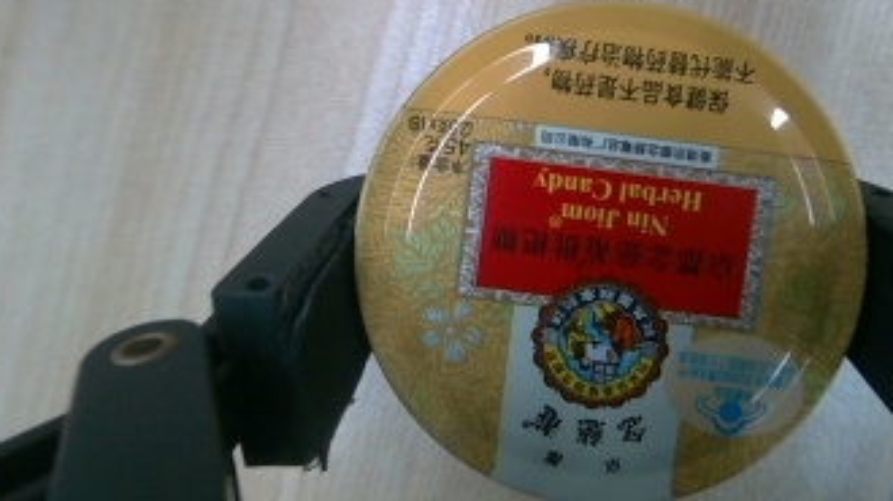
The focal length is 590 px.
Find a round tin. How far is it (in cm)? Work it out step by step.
Pixel: (612, 236)
Opposite edges: (358, 250), (864, 250)
Size in the image = 864 - 358 = 506 px
Actual size ≈ 6.2 cm
Depth = focal length × actual size / size in the image = 590 × 6.2 / 506 = 7.2 cm
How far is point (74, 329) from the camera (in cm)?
11.4
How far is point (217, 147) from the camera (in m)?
0.112
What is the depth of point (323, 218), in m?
0.077
